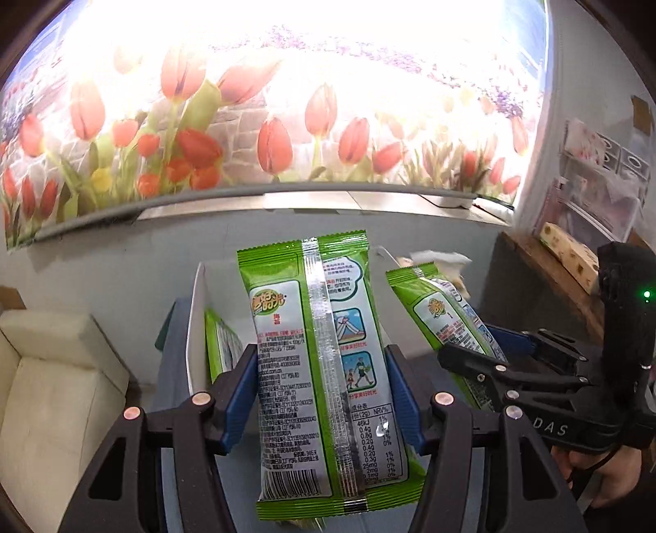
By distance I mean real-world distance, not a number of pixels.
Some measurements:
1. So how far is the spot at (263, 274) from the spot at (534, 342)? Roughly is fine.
Between the spot at (263, 274) and the spot at (534, 342), the distance is 8 inches.
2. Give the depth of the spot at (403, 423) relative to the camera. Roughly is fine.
The spot at (403, 423) is at a depth of 3 inches.
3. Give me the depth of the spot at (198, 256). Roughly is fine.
Along the camera's viewing axis, the spot at (198, 256) is 19 inches out.
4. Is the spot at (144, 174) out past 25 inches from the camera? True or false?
false
